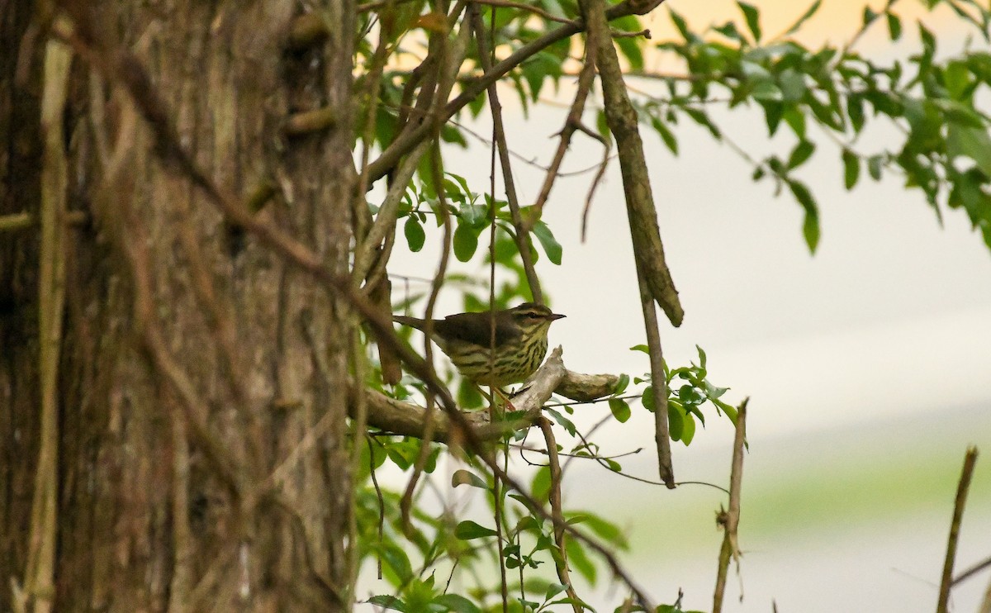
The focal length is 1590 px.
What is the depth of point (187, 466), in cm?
96.0
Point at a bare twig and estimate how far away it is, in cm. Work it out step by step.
Position in the image: (571, 128)
Endpoints: (539, 217), (590, 35)
Apparent span = √((590 - 539)² + (217 - 35)²) = 189 px
Physical span ≈ 13.1 cm
Depth = focal length × physical span / apparent span = 1590 × 13.1 / 189 = 110.2 cm
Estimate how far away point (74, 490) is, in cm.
96.8
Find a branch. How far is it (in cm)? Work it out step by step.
Position in the image: (506, 167)
Endpoints: (474, 9), (536, 301)
Apparent span = √((536 - 474)² + (301 - 9)²) = 299 px
Physical span ≈ 25.7 cm
Depth = focal length × physical span / apparent span = 1590 × 25.7 / 299 = 136.7 cm
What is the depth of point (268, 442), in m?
0.98
